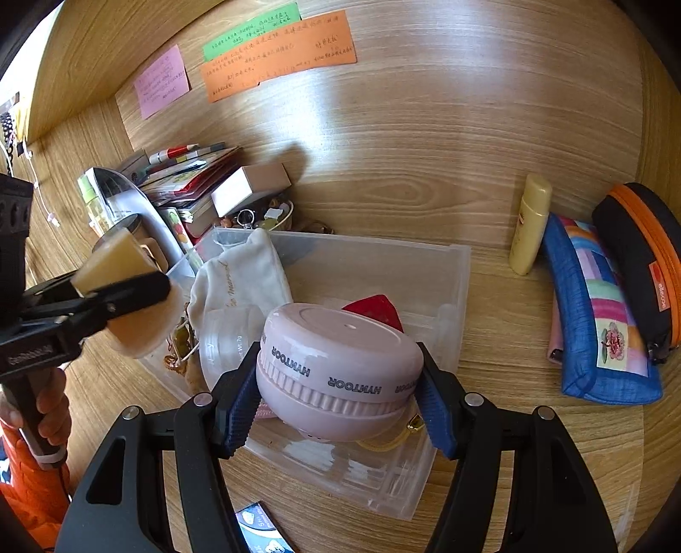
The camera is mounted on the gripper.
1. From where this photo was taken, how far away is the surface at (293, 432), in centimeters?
approximately 16.9 centimeters
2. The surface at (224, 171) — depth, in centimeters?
approximately 30.2 centimeters
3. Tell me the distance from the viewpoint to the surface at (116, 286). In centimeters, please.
approximately 10.4 centimeters
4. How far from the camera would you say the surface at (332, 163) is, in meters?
approximately 0.284 meters
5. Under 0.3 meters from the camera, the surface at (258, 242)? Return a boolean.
true
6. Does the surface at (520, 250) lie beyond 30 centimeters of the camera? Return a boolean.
false
